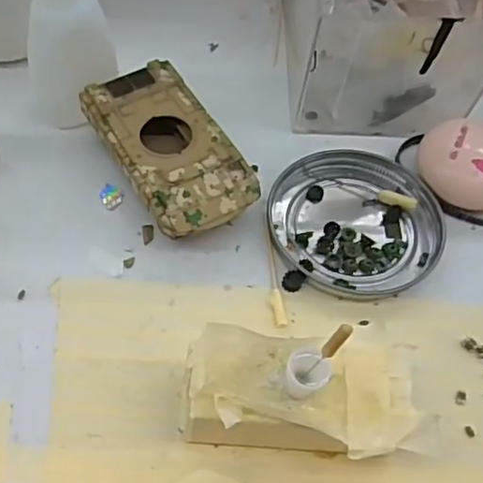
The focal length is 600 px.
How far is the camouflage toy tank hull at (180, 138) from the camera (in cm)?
29.1
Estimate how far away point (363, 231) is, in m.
0.277
